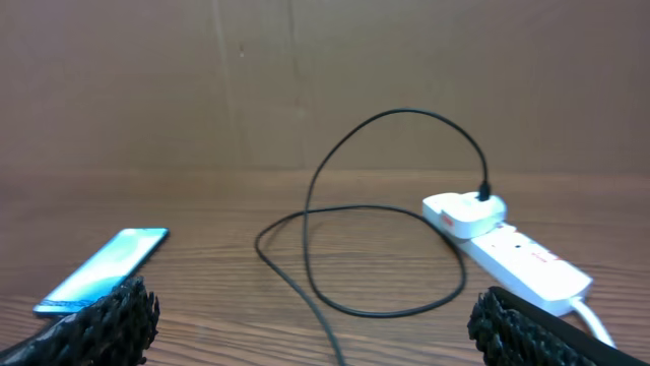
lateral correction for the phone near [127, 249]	Left.
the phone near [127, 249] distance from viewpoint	440 millimeters.
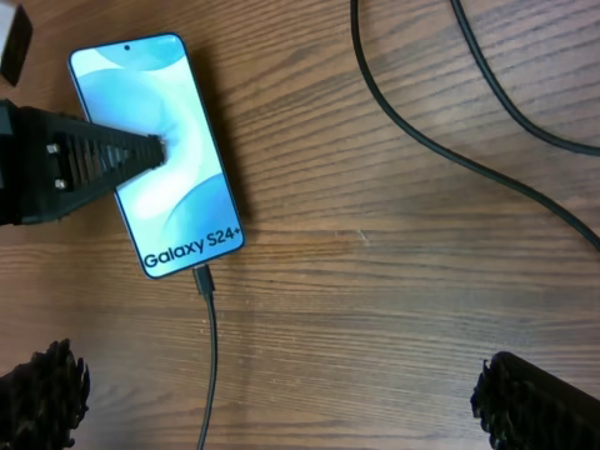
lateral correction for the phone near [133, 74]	Left.
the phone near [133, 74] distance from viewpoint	263 millimeters.
